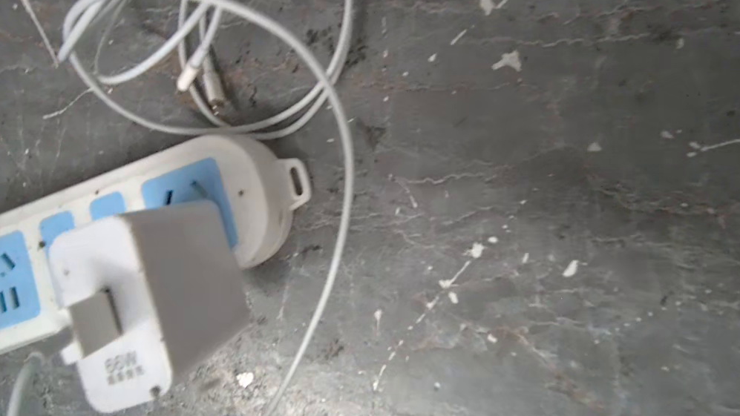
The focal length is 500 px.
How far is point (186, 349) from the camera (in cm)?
14.6
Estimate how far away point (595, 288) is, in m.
0.19
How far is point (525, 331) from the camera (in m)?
0.20
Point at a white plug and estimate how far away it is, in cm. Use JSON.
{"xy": [147, 276], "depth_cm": 14.1}
